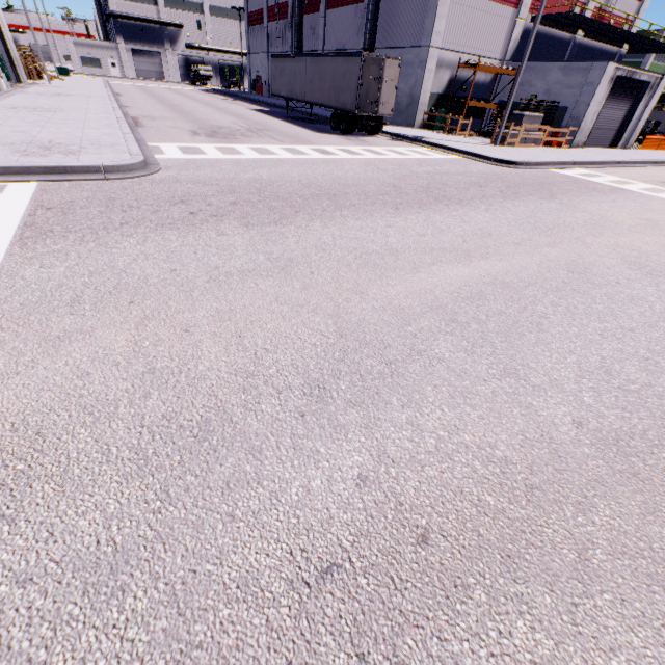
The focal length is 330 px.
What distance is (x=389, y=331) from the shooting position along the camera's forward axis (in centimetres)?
419

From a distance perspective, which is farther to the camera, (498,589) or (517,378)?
(517,378)

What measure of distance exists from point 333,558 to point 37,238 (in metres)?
6.57

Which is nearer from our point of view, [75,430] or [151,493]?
[151,493]

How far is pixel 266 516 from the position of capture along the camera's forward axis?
7.54ft

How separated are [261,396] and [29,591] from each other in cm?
186

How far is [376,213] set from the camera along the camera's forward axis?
321 inches

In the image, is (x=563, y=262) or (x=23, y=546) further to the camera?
(x=563, y=262)

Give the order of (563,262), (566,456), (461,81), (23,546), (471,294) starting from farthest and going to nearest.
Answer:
(461,81), (563,262), (471,294), (566,456), (23,546)

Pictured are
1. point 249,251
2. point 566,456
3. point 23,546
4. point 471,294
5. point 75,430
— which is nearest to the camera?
point 23,546

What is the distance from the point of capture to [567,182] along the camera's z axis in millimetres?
14094

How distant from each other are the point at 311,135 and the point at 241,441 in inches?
805

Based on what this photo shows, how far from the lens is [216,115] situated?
23.3 meters

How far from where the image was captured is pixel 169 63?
2581 inches

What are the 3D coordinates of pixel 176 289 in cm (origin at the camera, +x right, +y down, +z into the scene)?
(-214, -59, 456)

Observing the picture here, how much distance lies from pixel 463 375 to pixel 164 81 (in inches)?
3381

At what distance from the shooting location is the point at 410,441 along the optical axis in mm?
2904

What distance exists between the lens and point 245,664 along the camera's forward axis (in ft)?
5.62

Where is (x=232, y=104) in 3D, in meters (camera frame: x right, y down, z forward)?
(-10.10, -22.98, 33.50)

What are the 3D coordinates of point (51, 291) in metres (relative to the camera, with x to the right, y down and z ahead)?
(-3.60, -0.53, 4.26)

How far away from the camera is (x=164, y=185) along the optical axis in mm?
8508

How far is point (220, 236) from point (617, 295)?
702cm

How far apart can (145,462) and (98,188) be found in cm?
800
